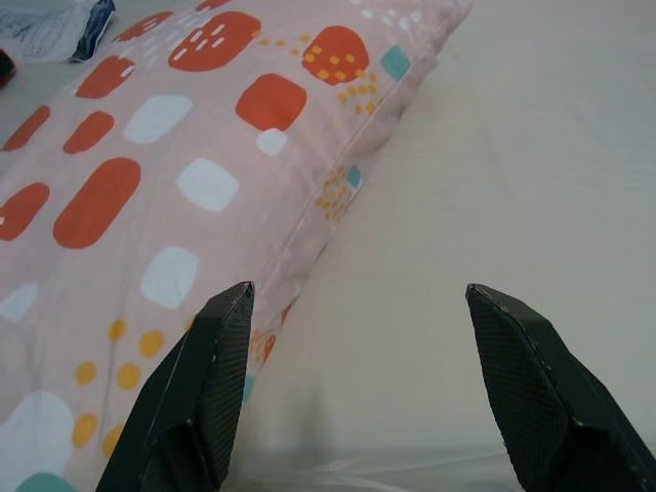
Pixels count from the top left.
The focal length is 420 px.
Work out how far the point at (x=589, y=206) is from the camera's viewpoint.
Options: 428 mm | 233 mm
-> 428 mm
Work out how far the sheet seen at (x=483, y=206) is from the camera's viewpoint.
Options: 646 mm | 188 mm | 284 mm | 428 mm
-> 428 mm
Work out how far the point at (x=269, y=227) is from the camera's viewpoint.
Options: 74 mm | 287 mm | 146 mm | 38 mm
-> 287 mm
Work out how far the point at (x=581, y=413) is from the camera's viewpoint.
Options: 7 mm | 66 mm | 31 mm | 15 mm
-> 66 mm
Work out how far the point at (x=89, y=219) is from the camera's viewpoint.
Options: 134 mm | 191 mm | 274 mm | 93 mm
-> 274 mm
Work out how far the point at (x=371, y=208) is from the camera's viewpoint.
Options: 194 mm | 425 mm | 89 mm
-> 425 mm
